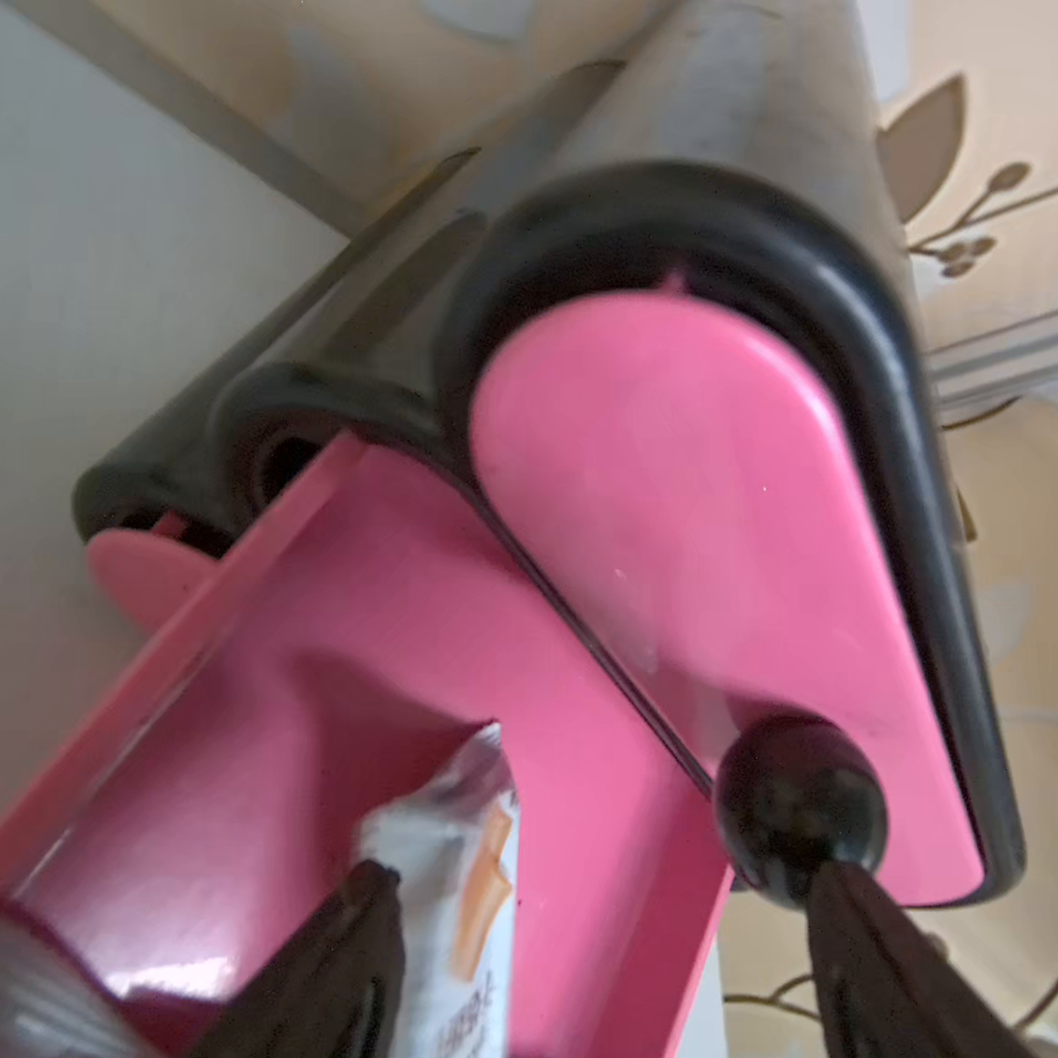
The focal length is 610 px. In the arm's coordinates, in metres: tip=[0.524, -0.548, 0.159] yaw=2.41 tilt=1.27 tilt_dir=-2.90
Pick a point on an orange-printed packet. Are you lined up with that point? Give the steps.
Orange-printed packet: pixel (476, 814)
Spot straight below the gripper: (315, 882)
Error right in the image: about 0.029 m
Error up in the image: about 0.013 m
Image right, in the arm's axes = (cos(yaw), sin(yaw)) = (cos(2.41), sin(2.41)) = (-0.744, 0.668)
Image up, in the arm's axes = (-sin(yaw), cos(yaw)) = (-0.668, -0.744)
Move = error right * image right + error up * image up = 0.029 * (-0.744, 0.668) + 0.013 * (-0.668, -0.744) = (-0.030, 0.010) m
New position = tip + move = (0.524, -0.548) + (-0.030, 0.010) = (0.494, -0.538) m
Length of the move = sqrt((-0.030)^2 + 0.010^2) = 0.032 m
Lined up (within 0.02 m)? 0.032 >= 0.02, so no
